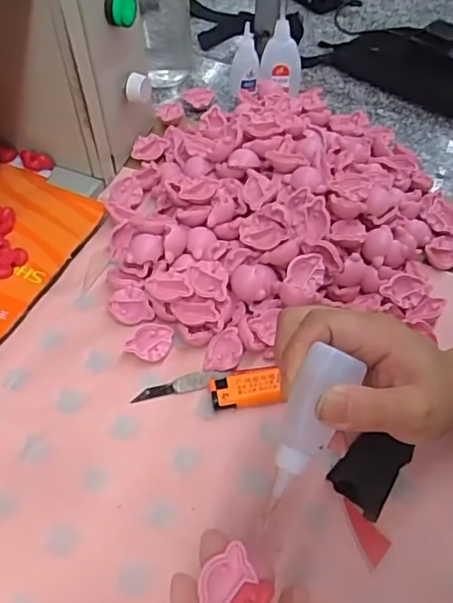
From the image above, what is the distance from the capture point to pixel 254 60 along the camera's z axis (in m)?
0.600

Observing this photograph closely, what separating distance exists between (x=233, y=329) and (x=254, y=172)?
0.144 meters

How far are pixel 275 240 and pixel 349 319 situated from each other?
0.179 metres

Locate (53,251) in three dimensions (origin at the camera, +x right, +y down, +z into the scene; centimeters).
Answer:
(-14.0, -4.0, 46.0)

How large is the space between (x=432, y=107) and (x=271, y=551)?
0.518m

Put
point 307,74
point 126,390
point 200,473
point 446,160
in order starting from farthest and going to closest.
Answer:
point 307,74 > point 446,160 > point 126,390 > point 200,473

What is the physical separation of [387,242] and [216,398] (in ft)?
0.611

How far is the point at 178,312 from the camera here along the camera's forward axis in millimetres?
420

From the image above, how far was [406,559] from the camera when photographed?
0.327 meters

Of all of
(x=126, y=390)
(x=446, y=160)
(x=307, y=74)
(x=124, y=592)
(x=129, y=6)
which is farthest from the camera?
(x=307, y=74)

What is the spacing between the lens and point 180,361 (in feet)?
1.362

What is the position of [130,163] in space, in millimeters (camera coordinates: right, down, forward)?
(-92, -133, 542)

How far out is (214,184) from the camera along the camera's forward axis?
0.479 m

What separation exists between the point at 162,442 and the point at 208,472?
0.038m

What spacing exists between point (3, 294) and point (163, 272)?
12.4cm

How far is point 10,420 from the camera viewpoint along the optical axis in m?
0.381

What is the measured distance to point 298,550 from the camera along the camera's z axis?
0.323m

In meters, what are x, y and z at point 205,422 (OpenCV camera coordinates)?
(-0.014, 0.084, 0.384)

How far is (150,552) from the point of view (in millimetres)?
336

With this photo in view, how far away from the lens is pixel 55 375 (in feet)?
1.326

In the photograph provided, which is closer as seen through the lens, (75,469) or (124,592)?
(124,592)

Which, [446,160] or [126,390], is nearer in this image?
[126,390]

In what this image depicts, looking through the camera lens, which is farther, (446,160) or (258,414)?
(446,160)
